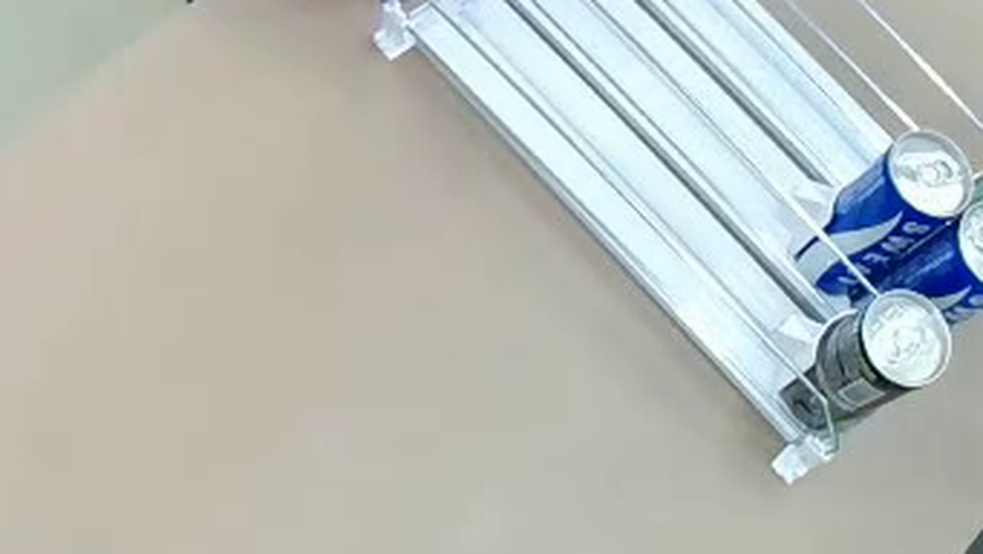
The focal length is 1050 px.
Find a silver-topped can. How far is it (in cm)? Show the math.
Position in the image: (883, 353)
Edge pixels: (847, 316), (882, 401)
Size in the image = sqrt((882 - 847)**2 + (401 - 316)**2) = 92 px
Actual size ~ 4.8 cm
Depth = focal length * actual size / size in the image = 1050 * 4.8 / 92 = 54.8 cm
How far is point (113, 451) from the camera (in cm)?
53.1
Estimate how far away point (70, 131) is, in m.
0.569
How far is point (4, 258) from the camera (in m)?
0.540
